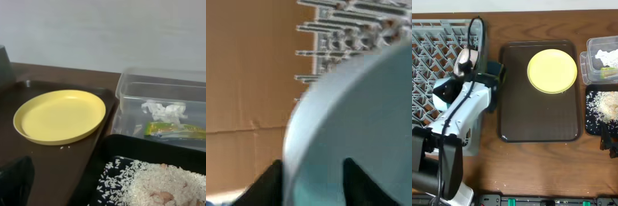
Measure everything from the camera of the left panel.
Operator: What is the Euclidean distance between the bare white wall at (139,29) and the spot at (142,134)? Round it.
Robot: 33 cm
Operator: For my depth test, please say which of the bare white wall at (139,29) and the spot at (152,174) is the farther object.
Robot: the bare white wall at (139,29)
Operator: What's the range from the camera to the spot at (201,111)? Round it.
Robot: 40 cm
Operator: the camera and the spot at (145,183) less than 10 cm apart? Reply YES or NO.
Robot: NO
